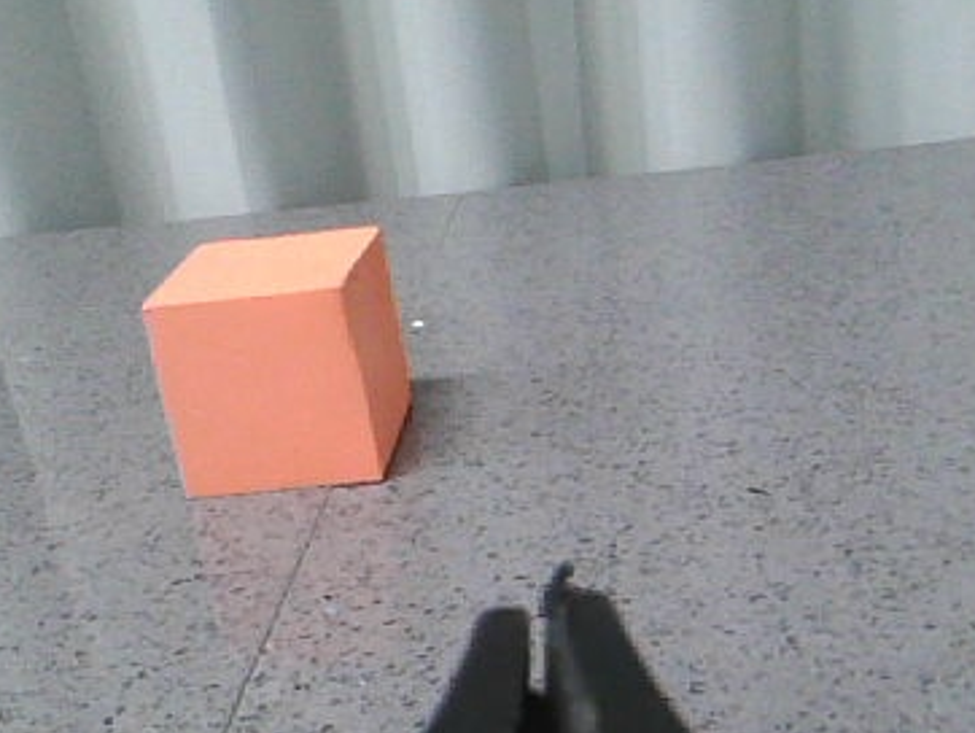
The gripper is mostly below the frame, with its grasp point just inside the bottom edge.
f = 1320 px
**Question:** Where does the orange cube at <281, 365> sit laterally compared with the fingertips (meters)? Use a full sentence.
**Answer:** In the left-right direction, the orange cube at <281, 365> is displaced from the claw by 0.074 meters to the left.

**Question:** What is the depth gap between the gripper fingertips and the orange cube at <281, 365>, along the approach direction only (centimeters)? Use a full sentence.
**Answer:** Along the gripper's pointing direction, the orange cube at <281, 365> lies ahead of the fingertips by 25.7 centimeters.

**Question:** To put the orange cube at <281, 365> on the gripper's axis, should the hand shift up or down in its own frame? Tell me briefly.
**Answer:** Shift down.

